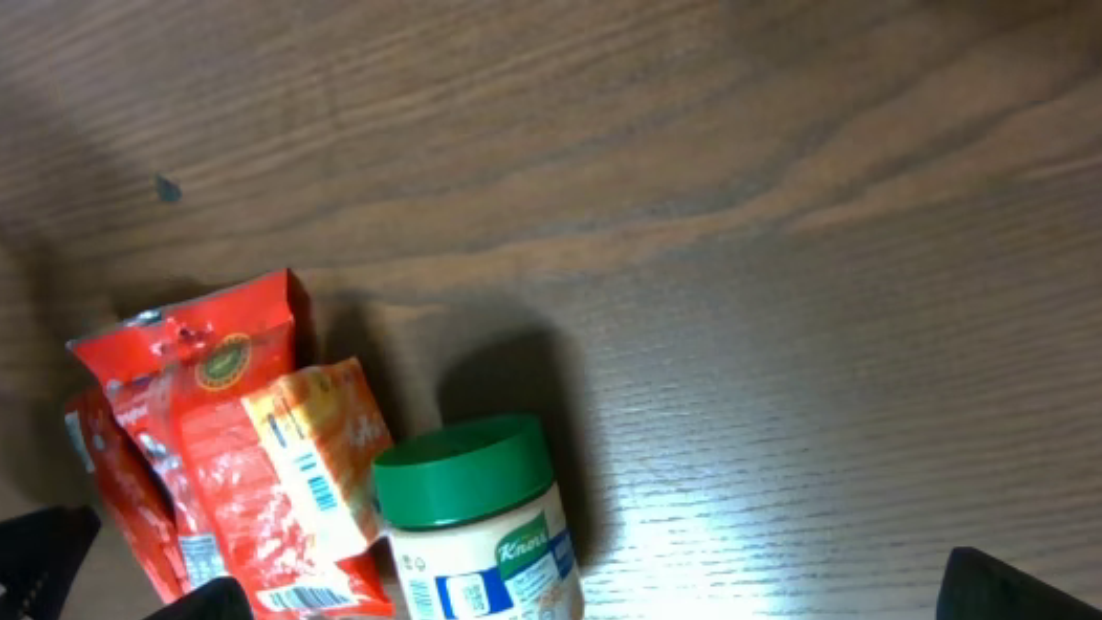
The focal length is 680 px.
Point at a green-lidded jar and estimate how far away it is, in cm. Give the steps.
Position in the image: (466, 480)
Edges: (399, 569), (566, 527)
Apparent span = sqrt((566 - 399)^2 + (569 - 527)^2) = 172 px
Real span ≈ 6.2 cm
Distance from the camera = focal length * real span / apparent span = 680 * 6.2 / 172 = 24.5 cm
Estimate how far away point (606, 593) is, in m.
0.294
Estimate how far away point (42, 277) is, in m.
0.345
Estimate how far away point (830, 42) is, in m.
0.229
